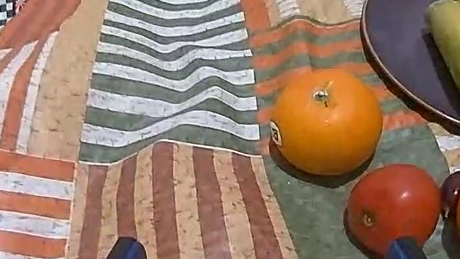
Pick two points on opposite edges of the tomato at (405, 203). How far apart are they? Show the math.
Real span ≈ 5.1 cm
Opposite edges: (345, 227), (441, 190)
Span in the image = sqrt((441 - 345)^2 + (227 - 190)^2) = 103 px
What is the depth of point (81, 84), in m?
0.246
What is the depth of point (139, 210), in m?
0.204
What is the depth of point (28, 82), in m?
0.225
